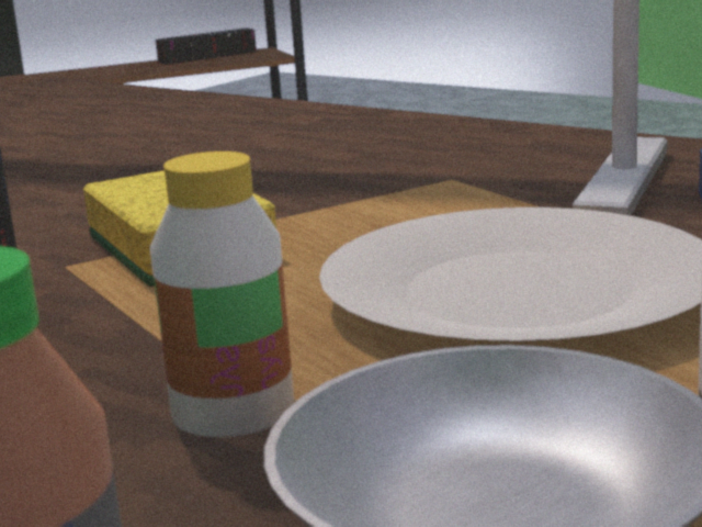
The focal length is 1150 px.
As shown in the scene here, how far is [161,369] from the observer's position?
1.559 ft

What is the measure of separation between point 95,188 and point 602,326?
0.316 meters

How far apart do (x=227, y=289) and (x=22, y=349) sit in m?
0.171

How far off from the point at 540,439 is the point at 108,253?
325 millimetres

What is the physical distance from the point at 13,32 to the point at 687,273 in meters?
1.976

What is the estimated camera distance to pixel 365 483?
361 mm

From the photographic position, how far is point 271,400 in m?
0.416

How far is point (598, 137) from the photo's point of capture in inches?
32.25

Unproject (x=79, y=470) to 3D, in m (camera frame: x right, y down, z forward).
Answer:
(-0.054, 0.041, 0.229)

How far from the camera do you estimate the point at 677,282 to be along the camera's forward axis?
19.60 inches

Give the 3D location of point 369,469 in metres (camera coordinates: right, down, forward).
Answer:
(0.006, 0.066, 0.368)

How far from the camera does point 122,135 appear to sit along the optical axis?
36.63 inches

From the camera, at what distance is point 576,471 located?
364 mm

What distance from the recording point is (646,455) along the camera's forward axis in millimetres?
356

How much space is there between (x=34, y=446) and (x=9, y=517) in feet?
0.046

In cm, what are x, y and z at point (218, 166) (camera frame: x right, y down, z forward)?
(-4.5, -3.3, 39.7)

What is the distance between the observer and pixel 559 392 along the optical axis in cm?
38.9

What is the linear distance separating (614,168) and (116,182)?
0.293 meters
